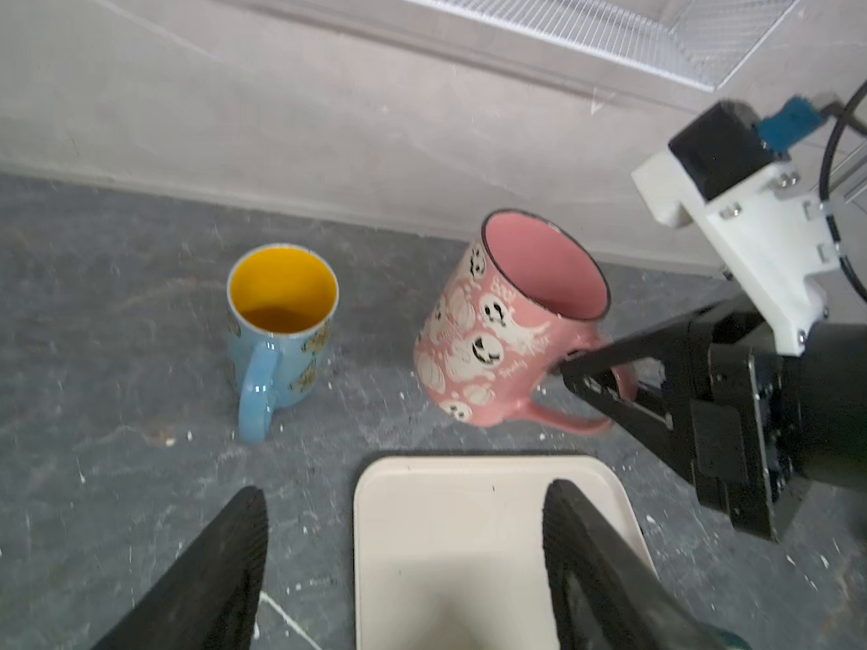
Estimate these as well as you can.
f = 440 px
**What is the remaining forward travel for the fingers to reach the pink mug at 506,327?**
Moving straight along its axis, the tool tip reaches the level of the pink mug at 506,327 after 14.0 centimetres.

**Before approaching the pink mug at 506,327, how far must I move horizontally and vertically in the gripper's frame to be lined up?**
The in-plane displacement from the gripper axis to the pink mug at 506,327 amounts to 5.6 centimetres to the right and 5.0 centimetres down.

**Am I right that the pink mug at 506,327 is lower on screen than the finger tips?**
No.

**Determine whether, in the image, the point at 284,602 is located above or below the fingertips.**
In the image, the point at 284,602 is below the fingertips.

